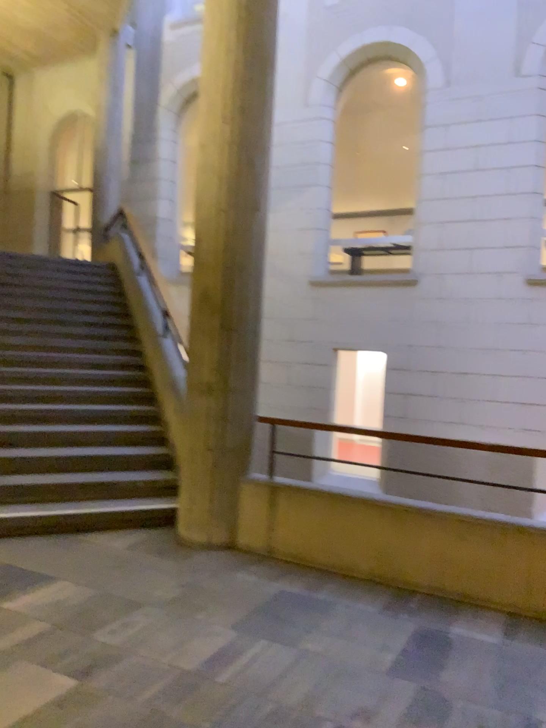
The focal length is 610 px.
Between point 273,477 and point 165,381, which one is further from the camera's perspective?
point 165,381

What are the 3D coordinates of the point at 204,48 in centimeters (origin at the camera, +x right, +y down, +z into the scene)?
(-47, -213, 421)

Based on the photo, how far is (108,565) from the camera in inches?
147

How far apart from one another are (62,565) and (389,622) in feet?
6.43

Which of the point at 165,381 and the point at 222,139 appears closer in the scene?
the point at 222,139

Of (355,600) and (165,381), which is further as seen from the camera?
(165,381)

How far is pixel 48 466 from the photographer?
4828 mm

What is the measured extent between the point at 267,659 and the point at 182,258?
8.88 ft

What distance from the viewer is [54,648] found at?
2.72 metres

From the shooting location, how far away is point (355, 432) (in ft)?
13.2

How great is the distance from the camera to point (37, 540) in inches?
163

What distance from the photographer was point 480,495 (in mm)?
3695

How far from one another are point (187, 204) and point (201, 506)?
6.99 ft

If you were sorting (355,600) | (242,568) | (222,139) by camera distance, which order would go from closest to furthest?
(355,600) < (242,568) < (222,139)

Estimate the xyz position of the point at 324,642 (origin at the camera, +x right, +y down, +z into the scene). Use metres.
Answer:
(0.25, 1.38, 2.92)

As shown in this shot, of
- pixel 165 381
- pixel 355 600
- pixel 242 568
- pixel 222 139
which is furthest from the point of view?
pixel 165 381

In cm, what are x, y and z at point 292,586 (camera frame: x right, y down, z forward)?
(12, 136, 360)

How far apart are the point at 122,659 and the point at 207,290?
2368 millimetres

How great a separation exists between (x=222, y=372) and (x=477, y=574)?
6.74 ft

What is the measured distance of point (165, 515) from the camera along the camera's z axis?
470cm

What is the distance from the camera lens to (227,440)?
4.27 metres

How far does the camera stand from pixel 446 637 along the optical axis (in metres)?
3.03

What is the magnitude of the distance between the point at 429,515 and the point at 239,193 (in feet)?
8.17
